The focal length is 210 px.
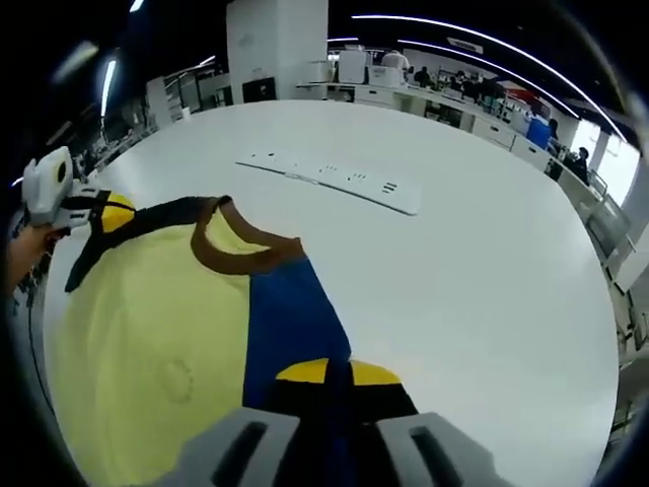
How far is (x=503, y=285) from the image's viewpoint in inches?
6.27

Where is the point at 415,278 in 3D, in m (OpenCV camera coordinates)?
(0.066, 0.014, 0.165)

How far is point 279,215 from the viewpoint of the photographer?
0.21 m

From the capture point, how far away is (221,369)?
11.2cm

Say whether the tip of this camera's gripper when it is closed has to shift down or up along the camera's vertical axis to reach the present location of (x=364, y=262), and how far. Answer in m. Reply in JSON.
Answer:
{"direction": "up", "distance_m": 0.054}

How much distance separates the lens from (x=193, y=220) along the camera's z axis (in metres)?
0.20

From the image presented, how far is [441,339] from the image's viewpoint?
132 millimetres

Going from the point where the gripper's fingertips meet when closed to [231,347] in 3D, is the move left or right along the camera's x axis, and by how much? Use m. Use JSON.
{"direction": "left", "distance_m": 0.080}

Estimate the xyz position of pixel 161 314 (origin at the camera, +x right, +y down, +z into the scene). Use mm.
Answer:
(-145, 44, 132)

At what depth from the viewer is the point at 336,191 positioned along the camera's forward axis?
9.55 inches

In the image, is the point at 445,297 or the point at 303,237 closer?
the point at 445,297

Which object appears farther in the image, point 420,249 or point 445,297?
point 420,249

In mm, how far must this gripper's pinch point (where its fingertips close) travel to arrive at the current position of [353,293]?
43

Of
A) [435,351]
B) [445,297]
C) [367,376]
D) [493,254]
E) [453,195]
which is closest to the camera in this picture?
[367,376]

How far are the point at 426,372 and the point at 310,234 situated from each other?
150 mm

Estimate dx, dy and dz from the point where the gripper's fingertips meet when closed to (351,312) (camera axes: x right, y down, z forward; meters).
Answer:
(0.000, -0.019, 0.019)

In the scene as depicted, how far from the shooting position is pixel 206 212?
20.1 centimetres

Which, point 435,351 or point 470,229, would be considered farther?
point 470,229

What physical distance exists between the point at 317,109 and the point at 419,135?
1.227ft

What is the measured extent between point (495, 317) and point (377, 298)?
107 millimetres

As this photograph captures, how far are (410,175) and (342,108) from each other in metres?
0.53

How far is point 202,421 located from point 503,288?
10.49 inches

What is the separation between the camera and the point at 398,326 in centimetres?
14.0

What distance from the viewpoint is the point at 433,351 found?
0.13 meters

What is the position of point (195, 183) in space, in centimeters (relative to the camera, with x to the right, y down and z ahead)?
(-22.5, -12.6, 27.4)

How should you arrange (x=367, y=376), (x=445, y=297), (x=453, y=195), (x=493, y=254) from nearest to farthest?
1. (x=367, y=376)
2. (x=445, y=297)
3. (x=493, y=254)
4. (x=453, y=195)

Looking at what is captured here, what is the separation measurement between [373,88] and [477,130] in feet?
3.23
